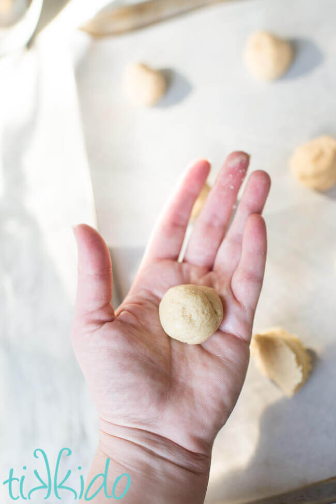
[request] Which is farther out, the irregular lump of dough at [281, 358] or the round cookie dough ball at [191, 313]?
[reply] the irregular lump of dough
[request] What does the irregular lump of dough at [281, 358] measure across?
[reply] 3.1 cm
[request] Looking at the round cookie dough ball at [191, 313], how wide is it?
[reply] 3.5 cm
